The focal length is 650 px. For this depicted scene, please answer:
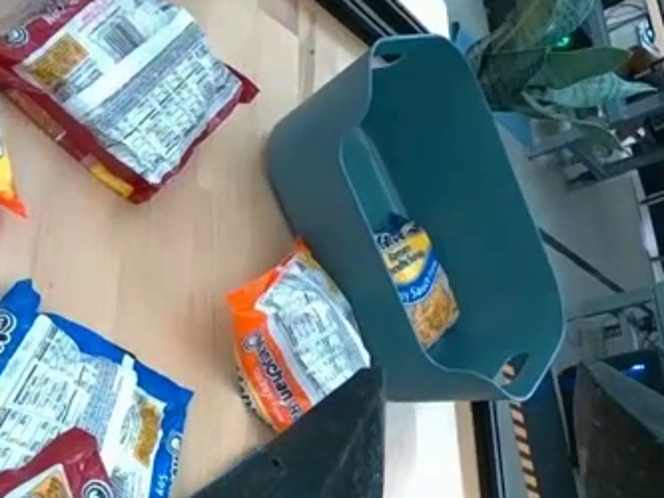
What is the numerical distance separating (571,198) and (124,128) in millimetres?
3796

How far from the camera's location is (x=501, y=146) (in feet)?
1.850

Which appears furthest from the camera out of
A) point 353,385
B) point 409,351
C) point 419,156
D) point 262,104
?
point 419,156

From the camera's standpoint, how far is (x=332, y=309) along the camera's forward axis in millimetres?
436

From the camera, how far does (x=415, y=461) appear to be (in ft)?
1.734

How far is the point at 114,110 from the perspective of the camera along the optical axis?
0.373 m

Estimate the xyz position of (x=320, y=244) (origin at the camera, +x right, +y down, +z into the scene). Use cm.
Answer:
(-0.7, -0.3, 48.0)

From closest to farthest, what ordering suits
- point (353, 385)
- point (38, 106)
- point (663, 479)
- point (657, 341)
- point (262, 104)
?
point (663, 479) → point (353, 385) → point (38, 106) → point (262, 104) → point (657, 341)

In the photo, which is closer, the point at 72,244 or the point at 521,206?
the point at 72,244

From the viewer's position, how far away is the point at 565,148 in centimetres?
369.4

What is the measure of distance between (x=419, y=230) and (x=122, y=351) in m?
0.305

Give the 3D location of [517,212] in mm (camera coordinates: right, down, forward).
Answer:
(169, -34, 572)

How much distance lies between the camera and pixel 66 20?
36.7 cm

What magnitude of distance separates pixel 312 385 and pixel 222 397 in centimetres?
5.6

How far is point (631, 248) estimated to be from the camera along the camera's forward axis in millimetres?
4446

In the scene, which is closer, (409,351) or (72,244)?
(72,244)

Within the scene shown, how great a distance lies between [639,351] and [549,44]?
2.713 metres

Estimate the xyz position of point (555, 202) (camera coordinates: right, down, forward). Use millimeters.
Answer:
(1283, -272, 3591)

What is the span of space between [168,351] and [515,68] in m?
0.367

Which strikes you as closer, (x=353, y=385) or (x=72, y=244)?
(x=353, y=385)

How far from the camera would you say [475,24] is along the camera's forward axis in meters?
3.379

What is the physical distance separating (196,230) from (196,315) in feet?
0.190

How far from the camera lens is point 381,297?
45.4 cm
